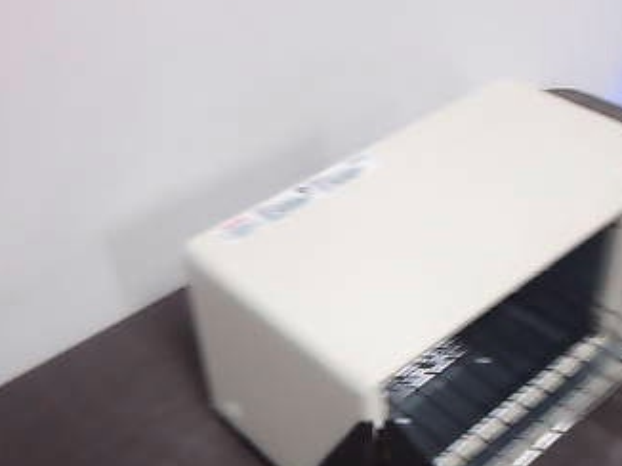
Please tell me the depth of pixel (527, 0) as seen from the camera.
Roughly 109.8 centimetres

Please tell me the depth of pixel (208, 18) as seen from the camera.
Roughly 79.4 centimetres

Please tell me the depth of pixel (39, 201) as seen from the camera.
Roughly 76.6 centimetres

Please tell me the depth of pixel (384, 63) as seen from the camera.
Roughly 97.5 centimetres

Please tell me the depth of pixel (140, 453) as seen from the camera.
Roughly 74.5 centimetres

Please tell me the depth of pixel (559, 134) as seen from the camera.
Roughly 70.3 centimetres

